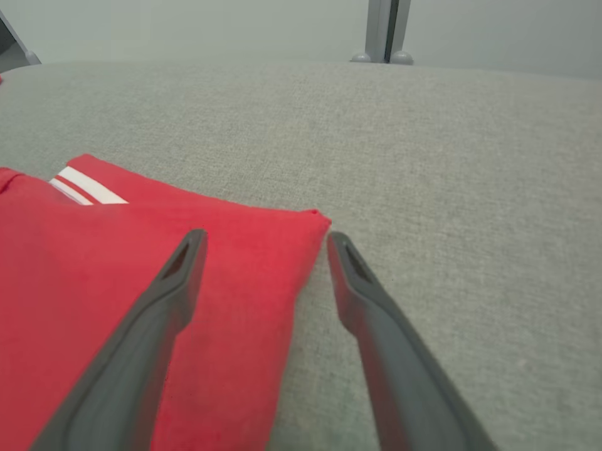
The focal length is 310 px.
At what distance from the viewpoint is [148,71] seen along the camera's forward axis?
1.124 ft

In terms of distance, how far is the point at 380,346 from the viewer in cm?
7.1

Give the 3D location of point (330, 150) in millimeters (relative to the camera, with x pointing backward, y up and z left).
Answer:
(-211, 51, -19)

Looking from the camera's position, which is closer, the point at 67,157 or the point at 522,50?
the point at 67,157

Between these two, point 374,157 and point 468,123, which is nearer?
point 374,157

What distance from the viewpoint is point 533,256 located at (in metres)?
0.15

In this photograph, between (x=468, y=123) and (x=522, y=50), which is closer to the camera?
(x=468, y=123)

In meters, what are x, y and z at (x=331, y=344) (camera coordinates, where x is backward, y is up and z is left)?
(-0.135, -0.052, -0.013)

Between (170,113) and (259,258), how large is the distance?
19.3 cm

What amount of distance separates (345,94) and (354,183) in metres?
0.11

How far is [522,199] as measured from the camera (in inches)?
6.94

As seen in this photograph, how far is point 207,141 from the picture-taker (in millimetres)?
227

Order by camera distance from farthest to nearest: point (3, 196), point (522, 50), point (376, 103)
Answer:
point (522, 50) → point (376, 103) → point (3, 196)

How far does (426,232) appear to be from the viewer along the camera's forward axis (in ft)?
0.54

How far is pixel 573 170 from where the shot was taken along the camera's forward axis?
18.9 cm

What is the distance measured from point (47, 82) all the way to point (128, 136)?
0.24 m

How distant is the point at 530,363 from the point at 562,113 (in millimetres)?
196

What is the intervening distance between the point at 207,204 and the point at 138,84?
24.3 centimetres

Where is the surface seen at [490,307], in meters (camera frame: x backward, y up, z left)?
(-0.141, -0.036, -0.082)

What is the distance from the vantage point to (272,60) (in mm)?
614

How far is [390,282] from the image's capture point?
0.492ft

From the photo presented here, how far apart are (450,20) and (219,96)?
43.2 cm

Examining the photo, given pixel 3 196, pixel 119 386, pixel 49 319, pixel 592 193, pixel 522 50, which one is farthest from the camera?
pixel 522 50
